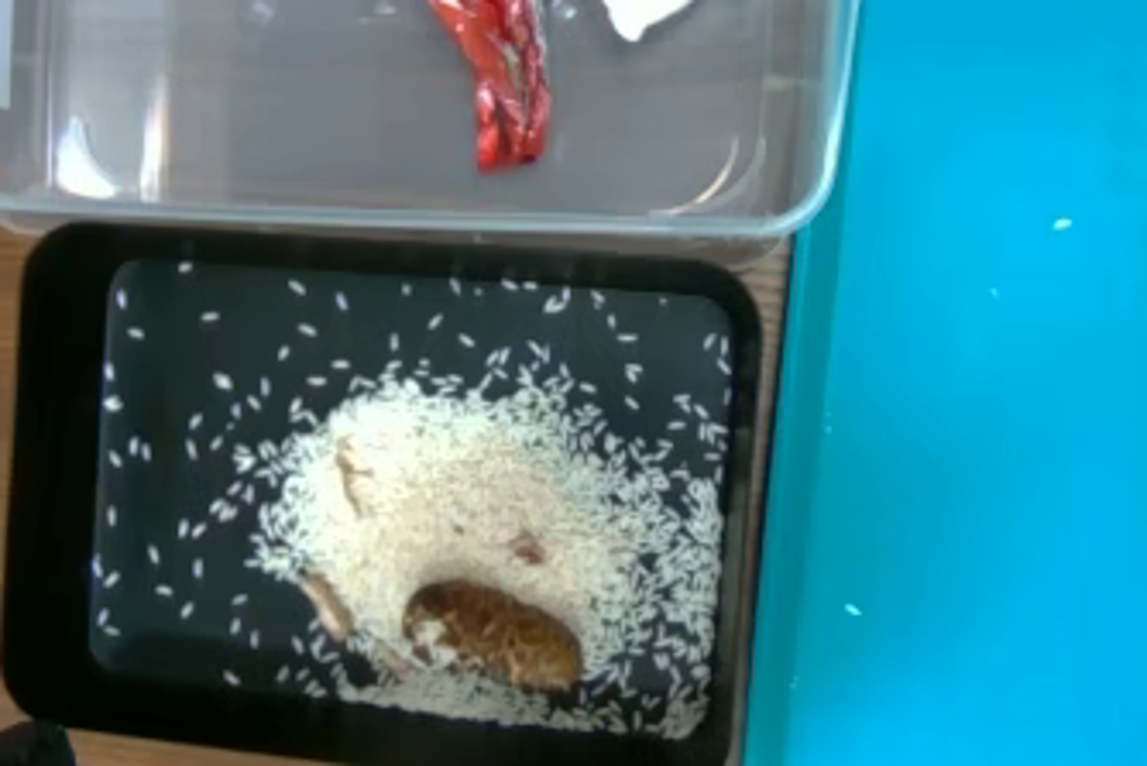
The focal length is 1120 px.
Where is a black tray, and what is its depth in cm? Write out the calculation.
Pixel: (94, 678)
Edges: (11, 488), (744, 535)
Size in the image = sqrt((744 - 11)^2 + (535 - 488)^2) = 735 px
Actual size: about 26.8 cm
Depth = focal length * actual size / size in the image = 1120 * 26.8 / 735 = 40.8 cm
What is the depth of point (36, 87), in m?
0.43
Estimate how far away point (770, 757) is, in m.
0.41
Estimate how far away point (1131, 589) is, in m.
0.40
